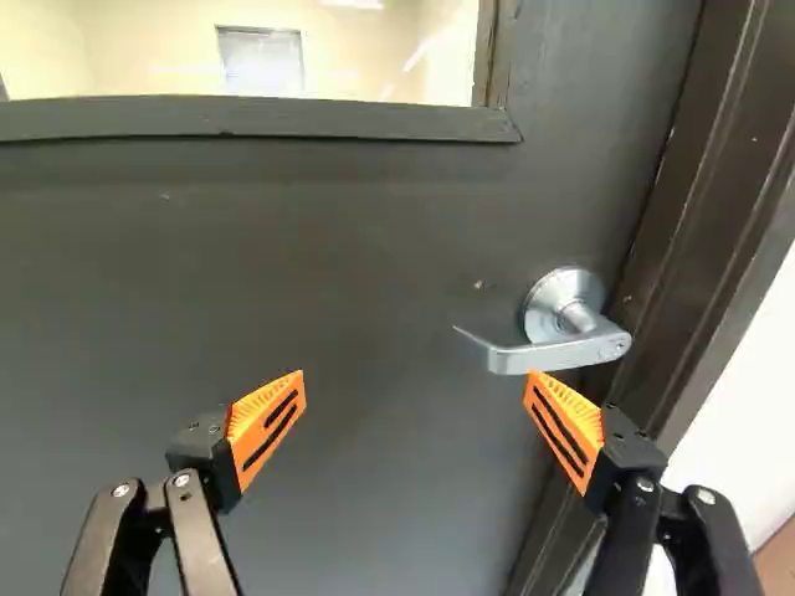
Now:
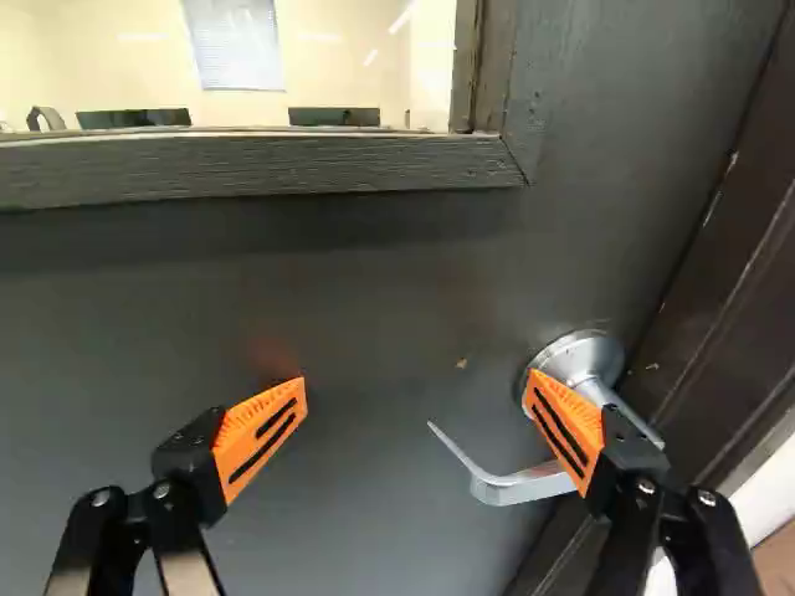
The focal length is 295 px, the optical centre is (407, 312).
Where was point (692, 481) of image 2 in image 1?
[665, 392]
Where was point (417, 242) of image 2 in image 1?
[446, 181]
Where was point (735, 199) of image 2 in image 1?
[675, 158]
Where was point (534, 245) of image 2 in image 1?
[528, 190]
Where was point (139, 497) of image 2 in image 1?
on the gripper
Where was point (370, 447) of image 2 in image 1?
[402, 358]
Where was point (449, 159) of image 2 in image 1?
[468, 120]
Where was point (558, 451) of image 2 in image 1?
on the gripper
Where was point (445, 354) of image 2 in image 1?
[462, 276]
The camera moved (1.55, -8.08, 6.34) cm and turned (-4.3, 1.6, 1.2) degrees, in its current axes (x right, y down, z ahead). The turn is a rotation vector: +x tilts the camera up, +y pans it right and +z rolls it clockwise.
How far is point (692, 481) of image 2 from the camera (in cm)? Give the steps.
In image 1: (665, 392)
Lens distortion: too large to triangulate
Depth by eye ≈ 22.0 cm
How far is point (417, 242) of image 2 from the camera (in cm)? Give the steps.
In image 1: (446, 181)
Lens distortion: small
Corrected for the turn = (446, 181) rotated by (4.3, -1.6, -1.2) degrees = (436, 153)
Parallax in y = 153 − 242 = -89 px
Pixels from centre = 153 − 312 = -159 px
Depth = (focal length × move down − pixels from centre × move ahead) / parallax = (295 × (-8.08) − (-159) × 6.34) / (-89) = (-2383.6 − (-1008.06)) / (-89) = -1375.54 / (-89) = 15.5 cm
